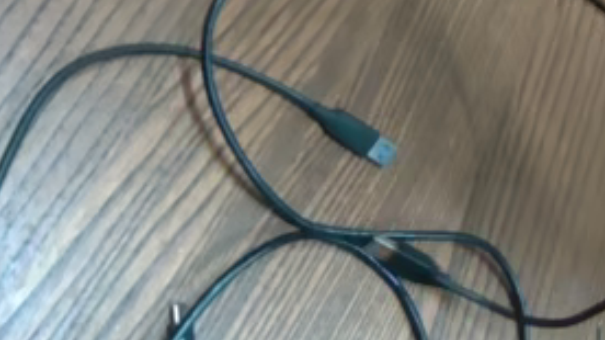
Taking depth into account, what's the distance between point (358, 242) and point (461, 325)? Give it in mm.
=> As the crow flies, point (358, 242) to point (461, 325) is 75 mm.
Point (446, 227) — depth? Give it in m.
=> Point (446, 227) is at a depth of 0.382 m.
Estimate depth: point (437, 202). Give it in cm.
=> From the lens, point (437, 202) is about 38.2 cm away.
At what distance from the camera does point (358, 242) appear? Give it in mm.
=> Looking through the camera, point (358, 242) is about 356 mm away.
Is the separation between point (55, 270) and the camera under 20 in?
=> yes
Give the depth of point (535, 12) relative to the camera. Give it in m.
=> Along the camera's viewing axis, point (535, 12) is 0.444 m out.
